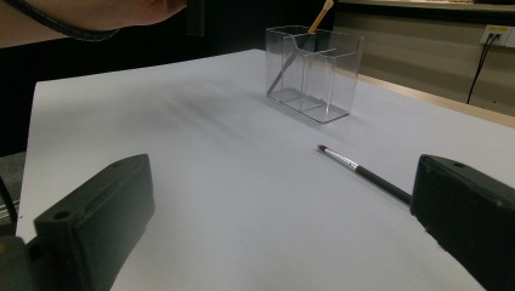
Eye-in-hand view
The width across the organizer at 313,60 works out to 5.1 inches.
